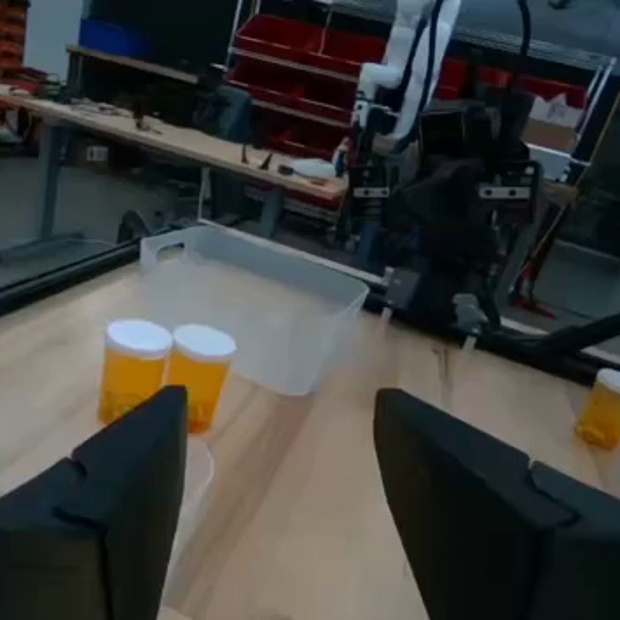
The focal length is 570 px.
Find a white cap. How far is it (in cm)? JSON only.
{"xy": [138, 337], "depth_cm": 38.0}
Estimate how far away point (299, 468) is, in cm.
39.7
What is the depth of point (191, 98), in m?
3.633
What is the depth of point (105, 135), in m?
2.368
